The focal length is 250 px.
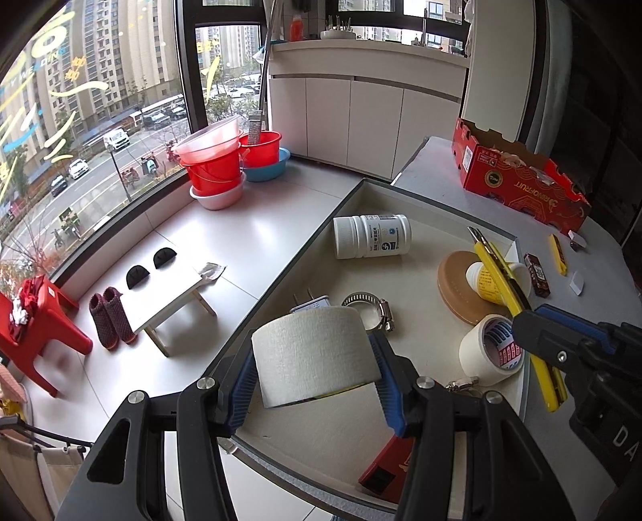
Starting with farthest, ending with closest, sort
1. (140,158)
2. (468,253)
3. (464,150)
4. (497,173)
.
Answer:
1. (140,158)
2. (464,150)
3. (497,173)
4. (468,253)

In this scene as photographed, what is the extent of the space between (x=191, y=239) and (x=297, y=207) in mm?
547

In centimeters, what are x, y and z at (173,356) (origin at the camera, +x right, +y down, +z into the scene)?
(-47.8, 27.8, 70.0)

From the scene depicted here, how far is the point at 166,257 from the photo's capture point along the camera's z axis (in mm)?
708

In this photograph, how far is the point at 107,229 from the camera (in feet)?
2.925

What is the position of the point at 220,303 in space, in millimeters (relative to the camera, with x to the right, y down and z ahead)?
(-344, 109, 845)

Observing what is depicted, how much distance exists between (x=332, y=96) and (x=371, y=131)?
0.295 m

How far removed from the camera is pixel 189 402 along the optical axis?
6.4 centimetres

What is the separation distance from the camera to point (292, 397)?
0.072 meters

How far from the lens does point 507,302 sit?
4.03 inches

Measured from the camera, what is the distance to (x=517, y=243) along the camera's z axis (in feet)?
0.691

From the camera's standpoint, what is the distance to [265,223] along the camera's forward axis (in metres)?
1.139

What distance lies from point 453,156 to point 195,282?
0.757 meters

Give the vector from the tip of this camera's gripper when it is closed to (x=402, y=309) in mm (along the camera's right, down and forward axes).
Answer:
(73, -5, 63)

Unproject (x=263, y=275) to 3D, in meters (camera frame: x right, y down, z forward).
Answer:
(-0.196, 0.007, 0.934)

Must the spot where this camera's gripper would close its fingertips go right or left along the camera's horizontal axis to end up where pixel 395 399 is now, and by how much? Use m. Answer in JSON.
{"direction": "right", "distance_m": 0.027}

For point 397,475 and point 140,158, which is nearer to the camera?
point 397,475

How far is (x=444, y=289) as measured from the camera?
0.191 m

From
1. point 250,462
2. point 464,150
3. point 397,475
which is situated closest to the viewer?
point 397,475

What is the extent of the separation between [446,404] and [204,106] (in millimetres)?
1552

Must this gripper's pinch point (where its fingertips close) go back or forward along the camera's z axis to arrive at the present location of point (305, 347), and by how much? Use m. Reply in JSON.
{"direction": "back", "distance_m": 0.051}

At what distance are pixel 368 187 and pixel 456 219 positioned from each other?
0.113m

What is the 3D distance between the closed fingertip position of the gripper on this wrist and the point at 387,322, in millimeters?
69

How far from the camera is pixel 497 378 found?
131 mm

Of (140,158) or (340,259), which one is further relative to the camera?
(140,158)

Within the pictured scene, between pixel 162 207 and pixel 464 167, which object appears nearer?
pixel 464 167

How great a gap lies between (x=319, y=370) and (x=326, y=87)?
1439 millimetres
